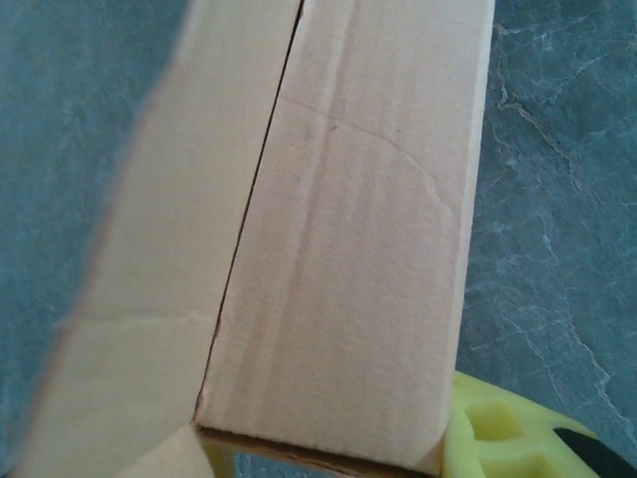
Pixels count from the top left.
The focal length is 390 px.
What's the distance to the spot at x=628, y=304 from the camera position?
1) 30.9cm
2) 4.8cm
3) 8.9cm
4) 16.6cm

4) 16.6cm

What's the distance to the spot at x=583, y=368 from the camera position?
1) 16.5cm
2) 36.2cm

1) 16.5cm

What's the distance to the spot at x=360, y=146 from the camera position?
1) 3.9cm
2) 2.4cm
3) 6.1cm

3) 6.1cm

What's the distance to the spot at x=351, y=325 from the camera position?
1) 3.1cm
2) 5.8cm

2) 5.8cm

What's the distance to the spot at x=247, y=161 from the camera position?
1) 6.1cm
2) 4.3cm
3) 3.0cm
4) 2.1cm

1) 6.1cm

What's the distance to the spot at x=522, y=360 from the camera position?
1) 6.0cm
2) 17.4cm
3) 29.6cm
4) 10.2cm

2) 17.4cm

